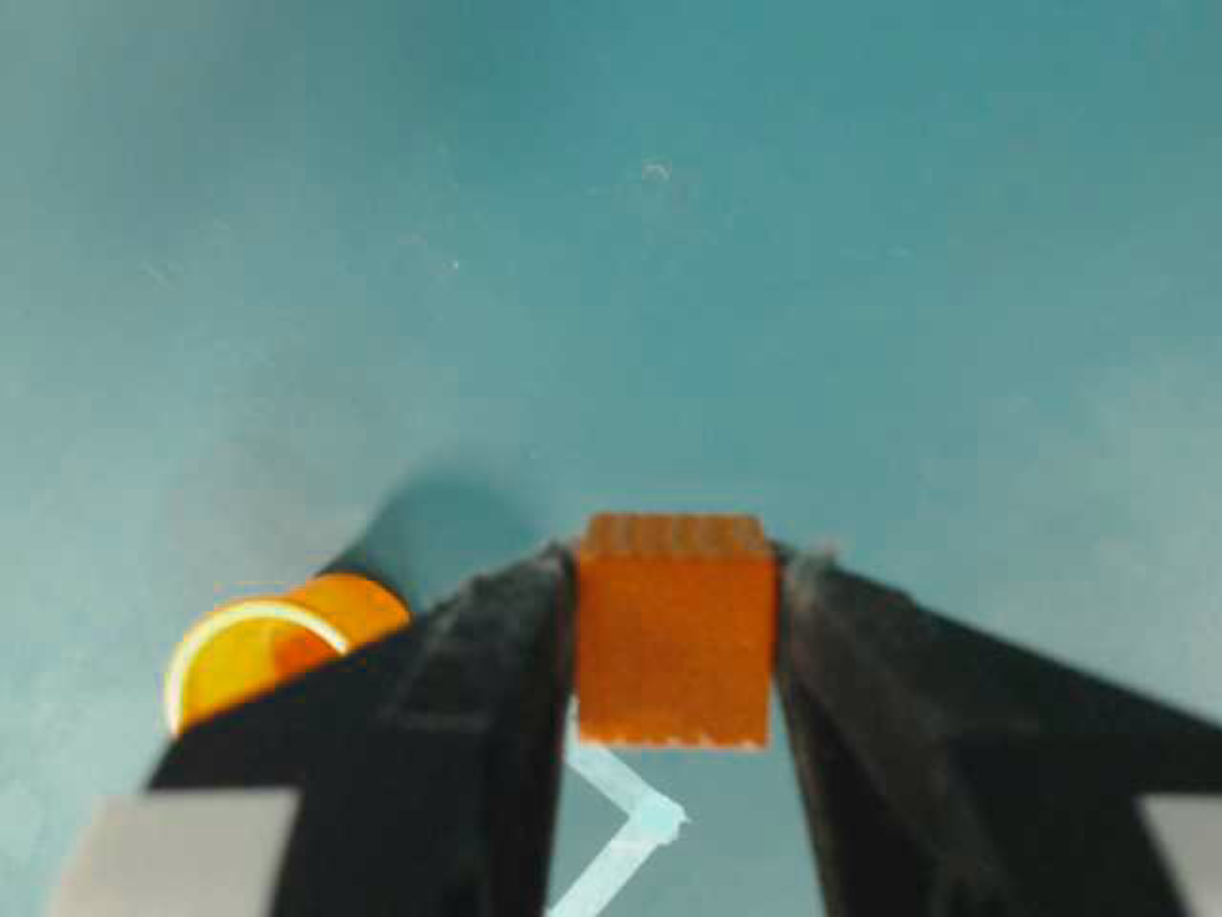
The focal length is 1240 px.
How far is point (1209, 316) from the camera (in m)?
0.284
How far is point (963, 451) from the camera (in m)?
0.300
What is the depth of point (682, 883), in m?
0.339
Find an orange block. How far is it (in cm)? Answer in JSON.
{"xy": [676, 591], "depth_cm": 13.3}
